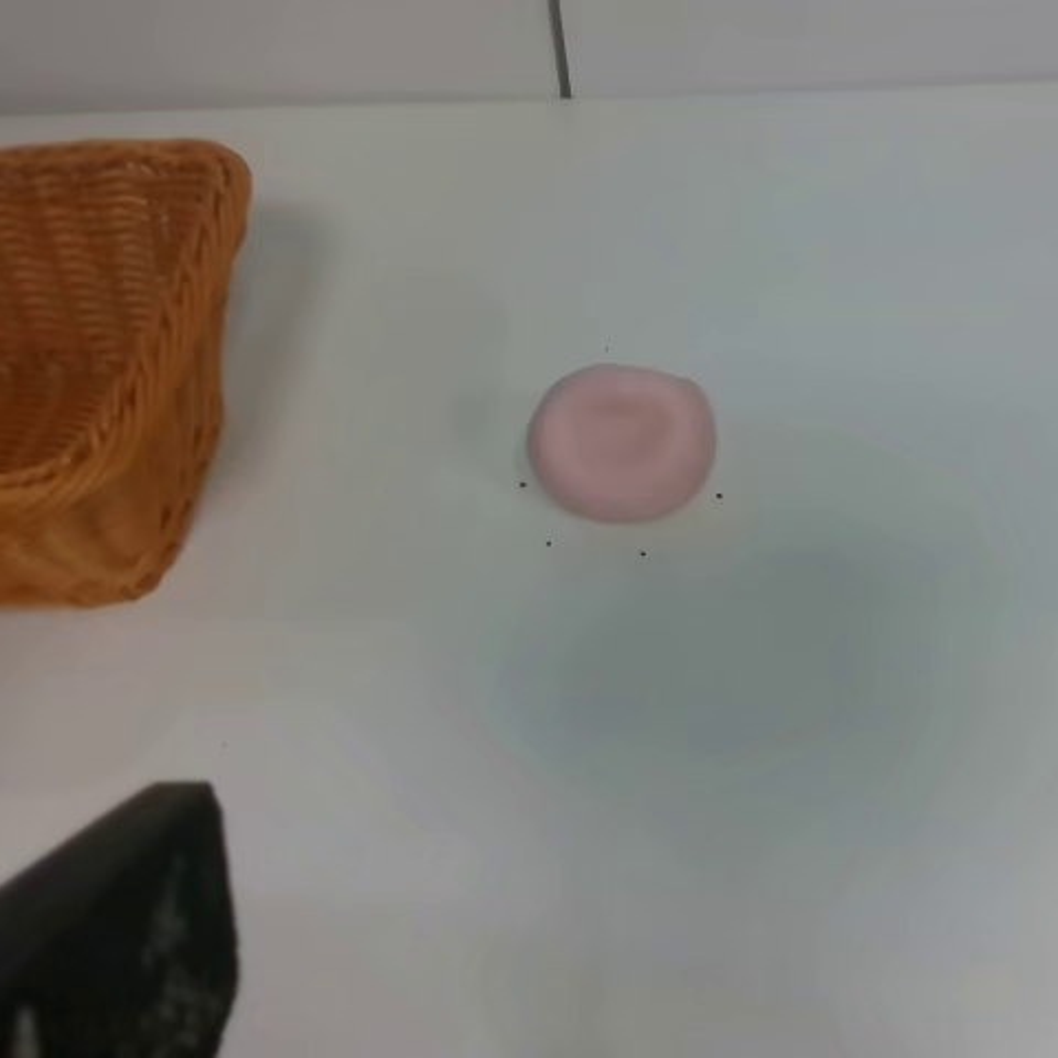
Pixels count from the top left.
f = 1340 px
The Euclidean distance from the basket at <95, 366> to the peach at <620, 437> measures 23 cm.
The estimated width of the peach at <620, 437> is 7 cm.
Along the camera's viewing axis, the peach at <620, 437> is 49 cm out.
